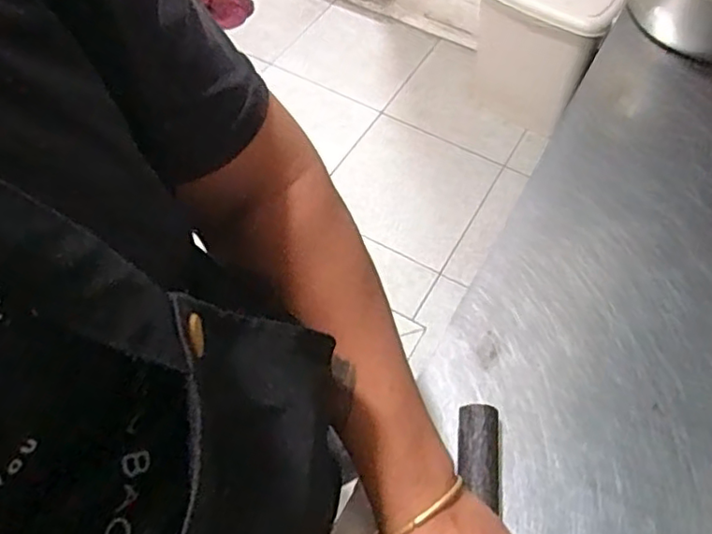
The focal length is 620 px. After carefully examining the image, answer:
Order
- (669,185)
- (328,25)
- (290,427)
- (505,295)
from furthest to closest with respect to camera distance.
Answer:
(328,25) > (669,185) > (505,295) > (290,427)

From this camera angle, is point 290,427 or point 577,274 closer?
point 290,427

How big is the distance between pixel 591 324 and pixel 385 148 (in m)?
1.248

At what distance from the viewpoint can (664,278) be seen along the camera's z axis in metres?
0.571

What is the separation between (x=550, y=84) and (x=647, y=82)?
3.270 feet

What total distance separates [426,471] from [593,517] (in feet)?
0.537

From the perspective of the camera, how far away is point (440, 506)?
1.316 feet

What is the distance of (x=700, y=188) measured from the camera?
0.635m

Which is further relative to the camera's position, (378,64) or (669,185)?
(378,64)

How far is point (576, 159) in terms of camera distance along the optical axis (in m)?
0.652

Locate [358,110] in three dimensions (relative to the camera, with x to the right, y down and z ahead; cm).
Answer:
(1.3, -46.1, 178.7)

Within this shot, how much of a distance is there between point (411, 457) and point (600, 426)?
0.640ft

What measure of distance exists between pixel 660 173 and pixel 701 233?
3.41 inches

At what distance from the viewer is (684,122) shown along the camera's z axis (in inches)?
27.10

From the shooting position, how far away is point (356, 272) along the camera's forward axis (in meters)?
0.396

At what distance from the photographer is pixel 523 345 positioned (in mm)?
544

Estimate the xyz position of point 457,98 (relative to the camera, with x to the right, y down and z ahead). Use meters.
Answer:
(0.306, -0.502, 1.779)

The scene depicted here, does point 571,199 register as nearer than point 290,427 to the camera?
No

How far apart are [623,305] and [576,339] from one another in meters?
0.060

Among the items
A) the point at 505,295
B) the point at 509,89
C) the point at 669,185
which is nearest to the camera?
the point at 505,295

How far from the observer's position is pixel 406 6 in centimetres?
187.4

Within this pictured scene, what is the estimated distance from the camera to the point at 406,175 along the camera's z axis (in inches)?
66.29

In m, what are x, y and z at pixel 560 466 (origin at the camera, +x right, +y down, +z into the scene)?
(0.163, 0.155, 0.492)
